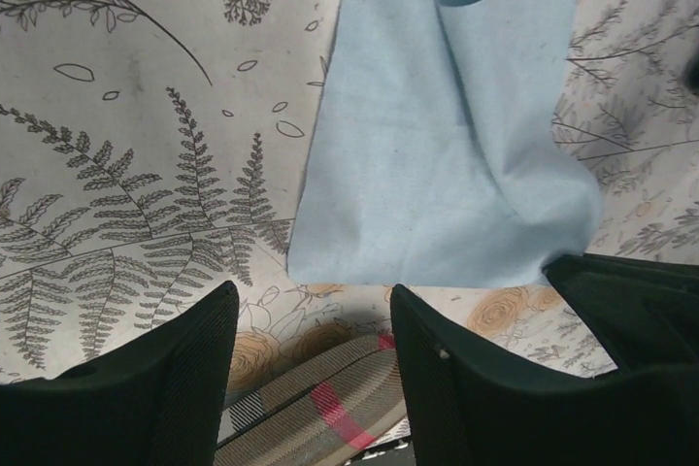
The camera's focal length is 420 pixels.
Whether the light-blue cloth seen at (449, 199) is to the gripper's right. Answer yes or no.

Yes.

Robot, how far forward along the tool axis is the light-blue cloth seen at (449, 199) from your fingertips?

0.042 meters.

